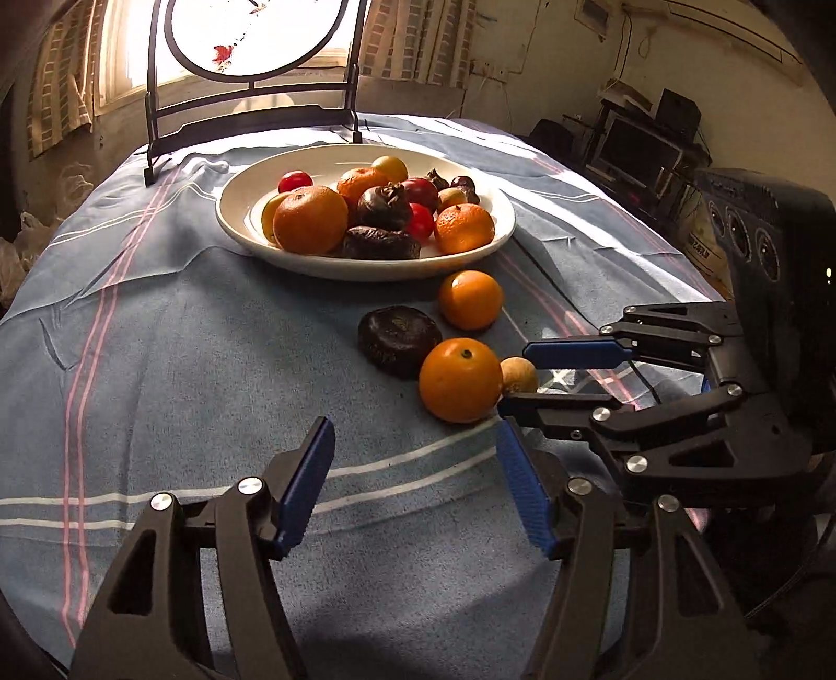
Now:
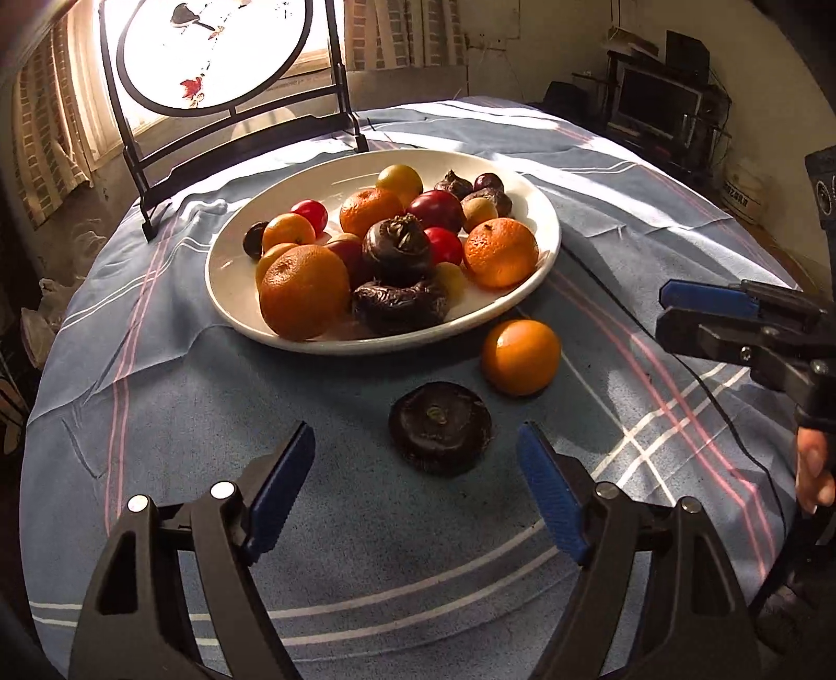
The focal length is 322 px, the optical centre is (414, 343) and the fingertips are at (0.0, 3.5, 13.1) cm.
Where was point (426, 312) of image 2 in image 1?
[403, 251]
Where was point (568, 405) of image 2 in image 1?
[506, 347]
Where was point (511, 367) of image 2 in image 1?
[462, 299]
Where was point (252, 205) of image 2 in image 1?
[260, 166]
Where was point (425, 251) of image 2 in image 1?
[407, 212]
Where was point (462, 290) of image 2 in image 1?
[429, 252]
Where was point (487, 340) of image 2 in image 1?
[444, 283]
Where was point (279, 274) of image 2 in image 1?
[295, 201]
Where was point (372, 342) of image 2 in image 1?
[359, 263]
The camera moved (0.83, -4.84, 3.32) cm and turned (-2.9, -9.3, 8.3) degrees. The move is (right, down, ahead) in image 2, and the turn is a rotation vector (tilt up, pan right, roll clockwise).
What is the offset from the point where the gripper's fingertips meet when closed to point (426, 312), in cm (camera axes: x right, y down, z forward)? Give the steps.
In image 1: (403, 251)
Lens distortion: small
With the camera's turn undone = (403, 251) rotated by (2.9, 9.3, -8.3) degrees = (441, 231)
Disparity in y = 231 − 312 = -81 px
Pixels from centre = 231 − 343 = -112 px
Depth = (focal length × move down − pixels from centre × move ahead) / disparity = (322 × (-4.84) − (-112) × 3.32) / (-81) = (-1558.48 − (-371.84)) / (-81) = -1186.64 / (-81) = 14.6 cm
Right of the camera = (x − centre x) × depth / focal length = (426 − 414) × 14.6 / 322 = 0.5 cm
Down from the camera = (y − centre y) × depth / focal length = (312 − 343) × 14.6 / 322 = -1.4 cm
From the fingertips = (right, down, depth) − fingertips = (0.5, -1.4, 14.6) − (0.0, 3.5, 13.1) = (0.5, -4.9, 1.5) cm
Would closing now pinch that exact spot? no
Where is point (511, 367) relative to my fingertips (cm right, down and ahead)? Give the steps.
In image 1: (462, 299)
Lens distortion: small
With the camera's turn undone = (462, 299) rotated by (2.9, 9.3, -8.3) degrees = (509, 270)
Disparity in y = 270 − 367 = -97 px
Pixels from centre = 270 − 343 = -73 px
Depth = (focal length × move down − pixels from centre × move ahead) / disparity = (322 × (-4.84) − (-73) × 3.32) / (-97) = (-1558.48 − (-242.36)) / (-97) = -1316.12 / (-97) = 13.6 cm
Right of the camera ≈ 4.3 cm
Down from the camera ≈ 1.0 cm
From the fingertips = (right, down, depth) − fingertips = (4.3, 1.0, 13.6) − (0.0, 3.5, 13.1) = (4.3, -2.5, 0.5) cm
Would closing now pinch that exact spot? no
